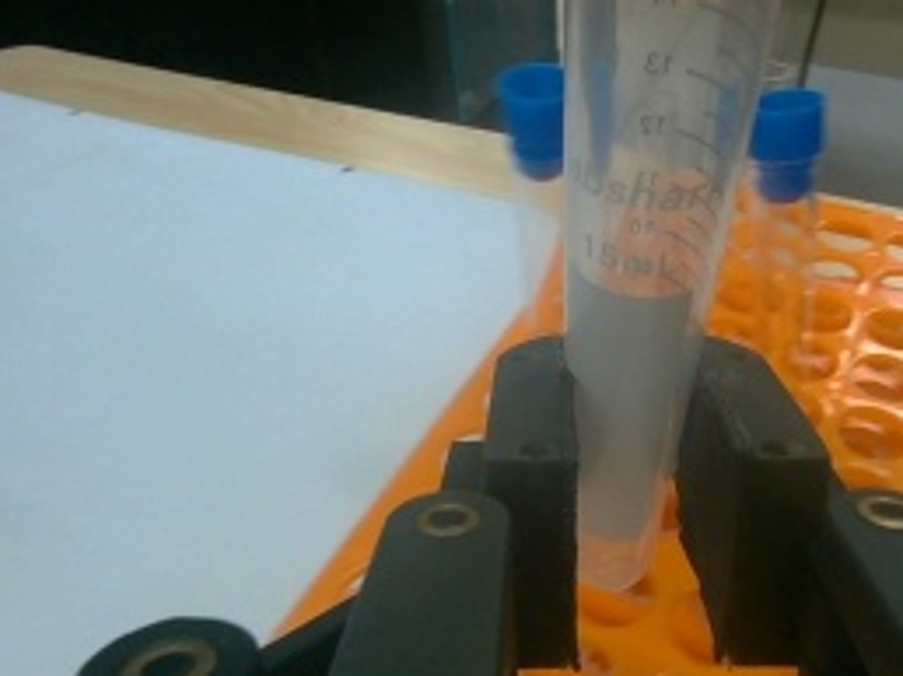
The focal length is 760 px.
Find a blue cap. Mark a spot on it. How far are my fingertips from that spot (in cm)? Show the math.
Where the fingertips would meet: pixel (629, 453), depth ≈ 11.2 cm
Blue cap: pixel (530, 85), depth ≈ 15.8 cm
Ahead = object depth − fingertip depth = 15.8 − 11.2 = 4.6 cm
Right of the fingertips ≈ -1.7 cm
Down from the fingertips ≈ -7.4 cm
Straight-line distance = √(ahead² + right² + down²) = √(4.6² + (-1.7)² + (-7.4)²) = 8.9 cm
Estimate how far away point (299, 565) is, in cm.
22.8
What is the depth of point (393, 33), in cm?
141.8
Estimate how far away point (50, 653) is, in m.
0.21
